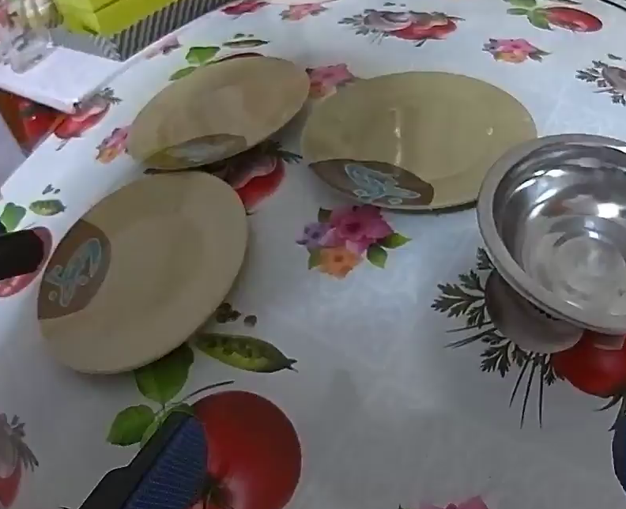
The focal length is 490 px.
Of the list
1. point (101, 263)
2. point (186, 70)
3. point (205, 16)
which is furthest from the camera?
point (205, 16)

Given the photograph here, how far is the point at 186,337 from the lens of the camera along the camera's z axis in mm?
236

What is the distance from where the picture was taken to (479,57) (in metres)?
0.376

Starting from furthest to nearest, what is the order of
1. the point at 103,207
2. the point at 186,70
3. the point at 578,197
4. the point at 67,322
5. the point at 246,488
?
1. the point at 186,70
2. the point at 103,207
3. the point at 67,322
4. the point at 578,197
5. the point at 246,488

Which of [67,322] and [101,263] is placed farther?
[101,263]

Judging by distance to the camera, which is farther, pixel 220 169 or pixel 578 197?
pixel 220 169

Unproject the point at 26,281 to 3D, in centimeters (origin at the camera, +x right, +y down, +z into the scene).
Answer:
(-21.3, 1.7, 31.4)

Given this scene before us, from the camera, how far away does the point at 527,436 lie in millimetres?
181

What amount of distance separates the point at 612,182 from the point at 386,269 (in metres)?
0.134

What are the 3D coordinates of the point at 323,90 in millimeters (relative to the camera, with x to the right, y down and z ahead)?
(5, -132, 378)

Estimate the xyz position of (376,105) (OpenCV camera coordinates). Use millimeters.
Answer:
(42, -106, 332)

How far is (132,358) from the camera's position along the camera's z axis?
0.781ft

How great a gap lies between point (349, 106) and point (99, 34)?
405 millimetres

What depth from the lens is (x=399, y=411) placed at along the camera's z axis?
8.00 inches

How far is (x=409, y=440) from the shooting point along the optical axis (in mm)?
193

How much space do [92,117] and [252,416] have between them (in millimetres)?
371

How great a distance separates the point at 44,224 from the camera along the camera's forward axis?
1.155ft

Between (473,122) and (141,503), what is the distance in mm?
295

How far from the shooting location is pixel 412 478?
18.3cm

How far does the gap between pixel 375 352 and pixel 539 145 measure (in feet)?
0.459

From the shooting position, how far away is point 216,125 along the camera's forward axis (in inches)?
14.30

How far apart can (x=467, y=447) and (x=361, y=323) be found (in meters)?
0.080
